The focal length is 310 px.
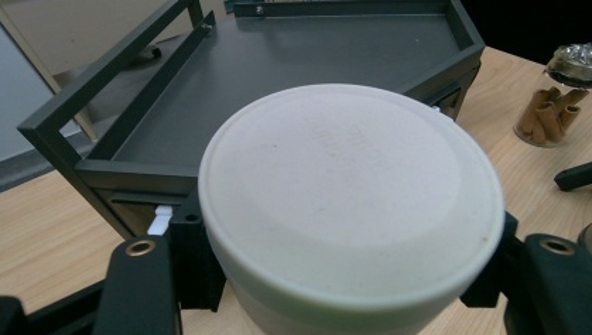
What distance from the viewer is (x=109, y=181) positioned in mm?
202

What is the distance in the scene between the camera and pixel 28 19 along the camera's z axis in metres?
1.113

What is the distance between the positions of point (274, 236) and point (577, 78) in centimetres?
39.8

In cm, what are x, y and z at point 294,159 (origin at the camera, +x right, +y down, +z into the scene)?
(0.0, -0.2, 7.6)

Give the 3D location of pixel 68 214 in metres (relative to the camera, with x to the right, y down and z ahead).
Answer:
(-0.265, 0.054, 0.351)

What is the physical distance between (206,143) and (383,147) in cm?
18.4

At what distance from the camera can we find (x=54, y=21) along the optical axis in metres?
1.158

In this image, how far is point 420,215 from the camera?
6.5 centimetres

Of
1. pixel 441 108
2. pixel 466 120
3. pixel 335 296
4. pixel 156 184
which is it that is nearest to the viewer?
pixel 335 296

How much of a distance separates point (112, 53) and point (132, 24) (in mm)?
1334

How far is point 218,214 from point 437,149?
56mm

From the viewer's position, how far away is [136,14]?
130.5 centimetres

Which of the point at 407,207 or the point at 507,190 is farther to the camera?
the point at 507,190

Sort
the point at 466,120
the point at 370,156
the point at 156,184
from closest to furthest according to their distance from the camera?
1. the point at 370,156
2. the point at 156,184
3. the point at 466,120

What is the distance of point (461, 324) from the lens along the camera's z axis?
0.236 meters

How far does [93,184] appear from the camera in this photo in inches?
8.16

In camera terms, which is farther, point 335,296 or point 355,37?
point 355,37

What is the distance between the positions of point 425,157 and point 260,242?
0.150 feet

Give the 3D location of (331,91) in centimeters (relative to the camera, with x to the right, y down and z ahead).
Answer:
(1.1, -2.4, 9.6)

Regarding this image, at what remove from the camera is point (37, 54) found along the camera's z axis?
1179 millimetres

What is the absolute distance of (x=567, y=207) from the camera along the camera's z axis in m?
0.308

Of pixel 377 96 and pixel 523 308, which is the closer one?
pixel 523 308

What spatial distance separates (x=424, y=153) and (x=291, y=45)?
0.300 m
